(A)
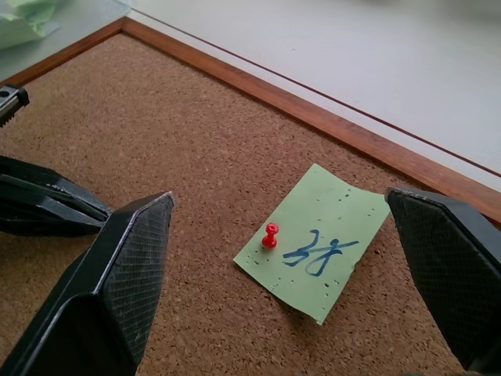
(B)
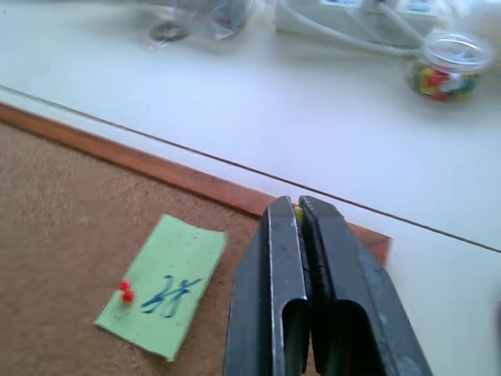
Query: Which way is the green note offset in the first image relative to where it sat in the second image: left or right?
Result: Right
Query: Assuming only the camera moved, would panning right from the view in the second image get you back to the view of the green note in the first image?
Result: No
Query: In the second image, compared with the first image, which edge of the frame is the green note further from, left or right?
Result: Right
